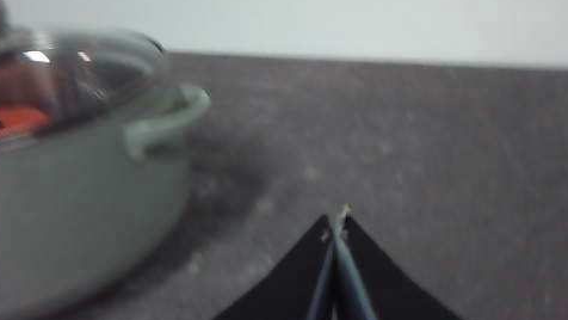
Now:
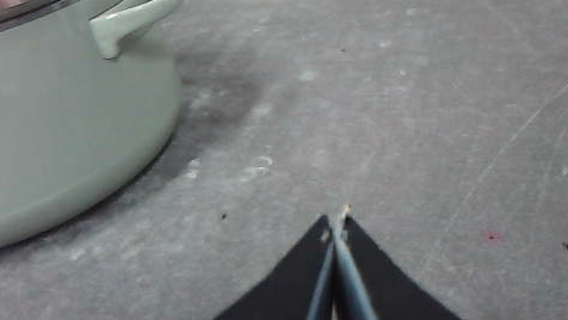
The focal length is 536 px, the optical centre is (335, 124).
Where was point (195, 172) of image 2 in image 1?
[197, 265]
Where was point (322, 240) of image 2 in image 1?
on the gripper
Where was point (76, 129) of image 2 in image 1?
[95, 224]
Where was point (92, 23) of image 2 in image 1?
[124, 128]
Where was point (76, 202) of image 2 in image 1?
[84, 292]
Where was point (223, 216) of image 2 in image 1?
hidden
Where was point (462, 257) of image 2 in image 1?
out of view
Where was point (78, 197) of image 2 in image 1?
[86, 287]
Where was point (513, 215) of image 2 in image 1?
out of view
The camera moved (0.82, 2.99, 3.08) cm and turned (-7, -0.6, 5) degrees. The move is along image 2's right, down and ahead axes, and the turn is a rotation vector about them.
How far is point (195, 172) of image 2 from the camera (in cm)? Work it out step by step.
Same point in image 1: (197, 265)
Lens distortion: small
Corrected for the turn = (197, 265) rotated by (7, 0.6, -5) degrees = (216, 207)
Shift in y = 207 - 172 = 35 px
Pixels from centre = 207 - 124 = 83 px
Depth = (focal length * move down - pixels from centre * move ahead) / shift = (536 * 2.99 - 83 * 3.08) / 35 = (1602.64 - 255.64) / 35 = 1347 / 35 = 38.5 cm
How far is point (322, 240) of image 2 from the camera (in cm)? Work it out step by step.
Same point in image 1: it moves with the camera, so can't triangulate
Depth by eye ~ 11.1 cm
